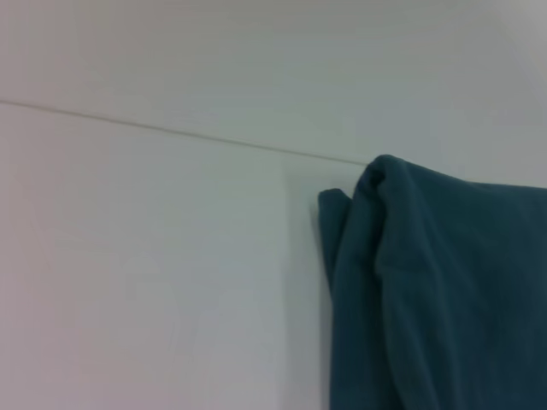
| distance camera to point (76,50) (cm) | 32.0 |
| point (108,80) depth (cm) | 31.1 |
| viewer distance to point (263,84) (cm) | 34.8 |
| additional distance point (522,29) beyond point (169,24) (cm) | 18.4 |
